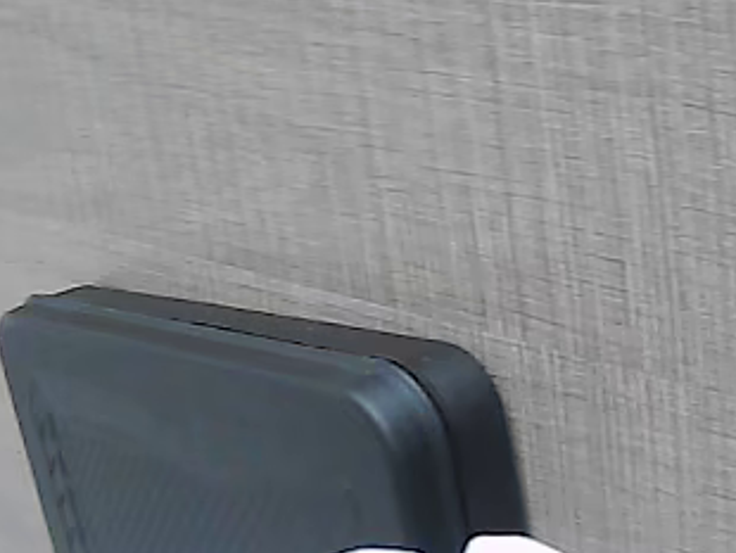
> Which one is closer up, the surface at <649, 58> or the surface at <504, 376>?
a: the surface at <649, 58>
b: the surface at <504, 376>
a
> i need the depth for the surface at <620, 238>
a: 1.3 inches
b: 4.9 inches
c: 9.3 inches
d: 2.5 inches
b
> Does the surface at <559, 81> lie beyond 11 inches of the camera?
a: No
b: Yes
a
